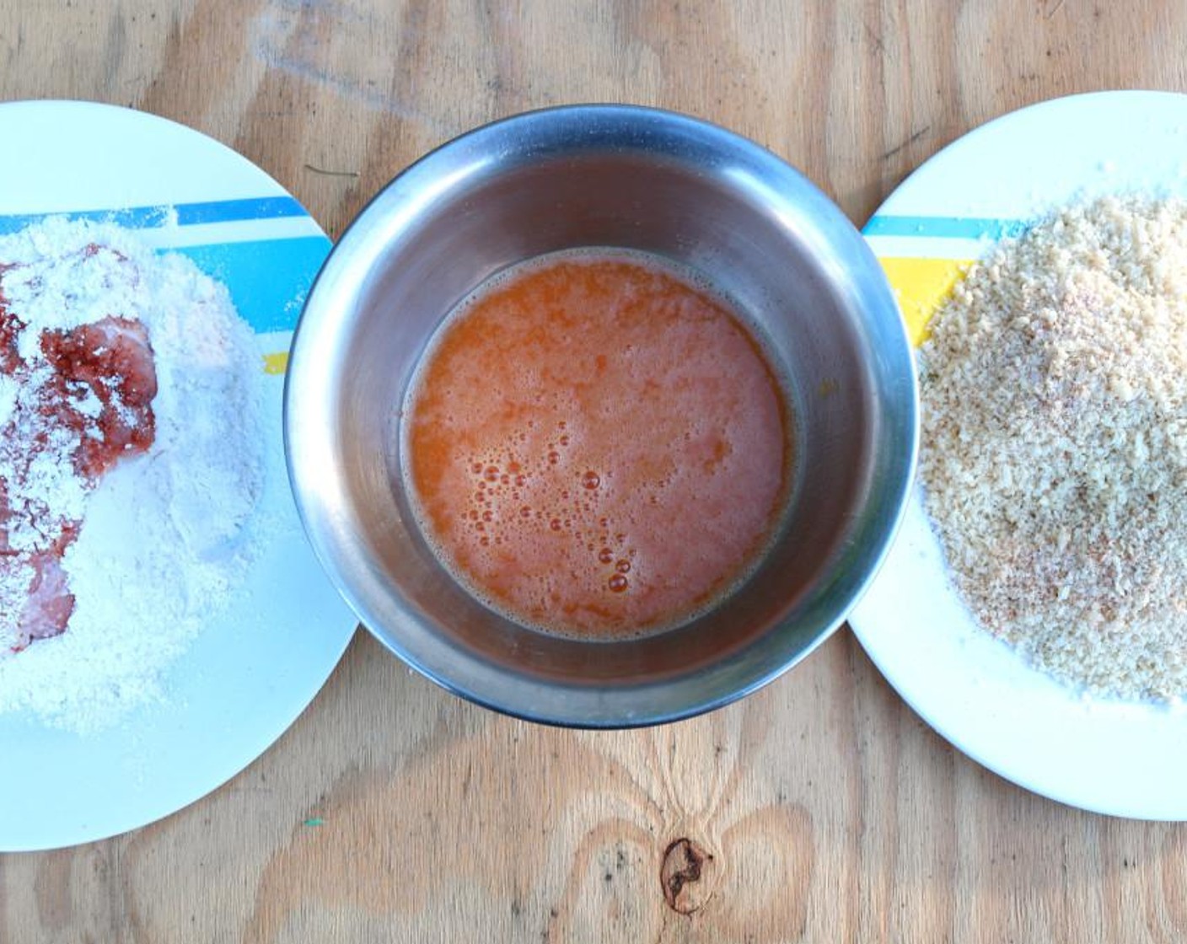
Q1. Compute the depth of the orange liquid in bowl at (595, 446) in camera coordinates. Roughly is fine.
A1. I'd say 51 centimeters.

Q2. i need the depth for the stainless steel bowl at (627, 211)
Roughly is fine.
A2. It's 51 centimeters away.

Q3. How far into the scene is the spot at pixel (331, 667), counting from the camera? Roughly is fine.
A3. I'd say 52 centimeters.

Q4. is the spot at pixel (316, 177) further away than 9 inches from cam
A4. yes

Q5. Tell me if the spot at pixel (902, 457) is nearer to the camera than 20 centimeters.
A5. no

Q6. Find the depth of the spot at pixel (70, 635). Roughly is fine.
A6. Looks like 52 centimeters.

